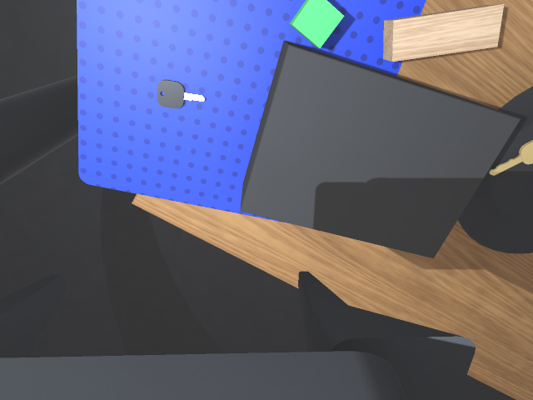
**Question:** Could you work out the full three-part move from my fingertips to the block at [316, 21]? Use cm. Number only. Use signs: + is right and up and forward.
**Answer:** [7.6, 8.0, 22.8]

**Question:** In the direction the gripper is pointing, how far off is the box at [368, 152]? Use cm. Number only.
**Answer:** 19.7

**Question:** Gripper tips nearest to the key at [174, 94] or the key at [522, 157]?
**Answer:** key at [174, 94]

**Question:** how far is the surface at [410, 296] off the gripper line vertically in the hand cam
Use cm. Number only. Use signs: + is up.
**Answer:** -24.3

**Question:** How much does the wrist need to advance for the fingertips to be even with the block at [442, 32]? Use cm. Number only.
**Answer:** 23.1

